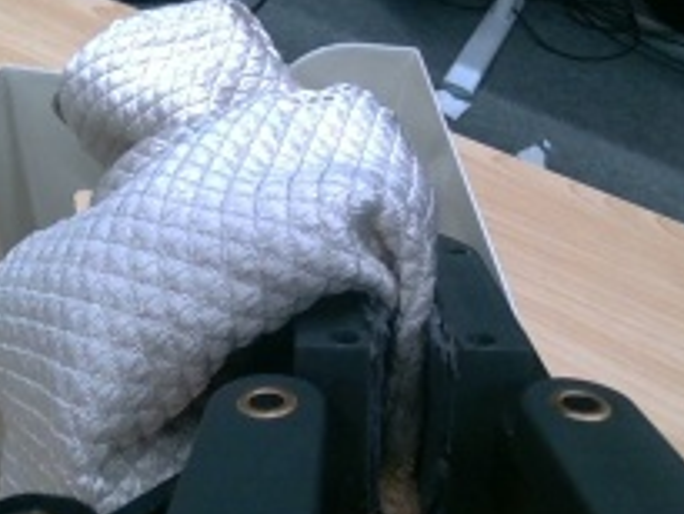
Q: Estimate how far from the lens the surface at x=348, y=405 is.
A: Looks like 7.9 cm.
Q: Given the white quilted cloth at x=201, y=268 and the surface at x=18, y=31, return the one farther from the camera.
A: The surface at x=18, y=31 is farther.
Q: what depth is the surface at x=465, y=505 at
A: It's about 8.2 cm away.
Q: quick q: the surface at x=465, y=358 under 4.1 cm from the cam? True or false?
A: False.
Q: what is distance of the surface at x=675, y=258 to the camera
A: That's 36.7 cm.
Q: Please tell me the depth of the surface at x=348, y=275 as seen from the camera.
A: 8.7 cm from the camera.
